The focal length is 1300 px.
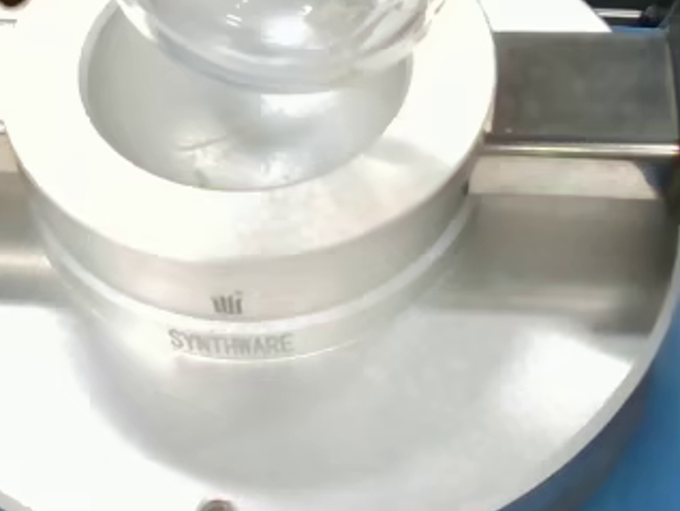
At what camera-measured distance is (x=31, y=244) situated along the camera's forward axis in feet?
0.716

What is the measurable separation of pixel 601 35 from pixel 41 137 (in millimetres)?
91

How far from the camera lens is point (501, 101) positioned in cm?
20.7

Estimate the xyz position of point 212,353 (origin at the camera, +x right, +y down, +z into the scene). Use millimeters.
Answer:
(-20, 16, 205)

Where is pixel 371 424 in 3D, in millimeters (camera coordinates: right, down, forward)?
(5, 26, 200)

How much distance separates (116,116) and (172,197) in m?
0.026

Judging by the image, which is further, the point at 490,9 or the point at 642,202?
the point at 490,9

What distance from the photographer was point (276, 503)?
0.634 feet

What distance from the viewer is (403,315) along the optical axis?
21.0 centimetres

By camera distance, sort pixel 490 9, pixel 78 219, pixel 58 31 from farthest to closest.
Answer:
1. pixel 490 9
2. pixel 58 31
3. pixel 78 219

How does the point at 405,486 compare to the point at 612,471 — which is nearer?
the point at 405,486

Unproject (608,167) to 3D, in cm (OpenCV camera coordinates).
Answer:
(4.1, -1.4, 20.6)

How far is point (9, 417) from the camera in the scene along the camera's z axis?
20.1 centimetres

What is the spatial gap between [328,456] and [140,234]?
44 millimetres

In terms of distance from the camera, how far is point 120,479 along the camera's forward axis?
19.5 cm

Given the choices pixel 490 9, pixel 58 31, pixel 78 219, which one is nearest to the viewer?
pixel 78 219

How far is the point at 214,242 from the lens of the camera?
0.622 feet

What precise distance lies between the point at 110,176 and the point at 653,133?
8.2cm

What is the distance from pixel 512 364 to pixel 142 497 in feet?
0.199

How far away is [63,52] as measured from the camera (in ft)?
0.691

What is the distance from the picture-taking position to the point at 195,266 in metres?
0.190

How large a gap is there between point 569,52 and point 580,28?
2.6 centimetres
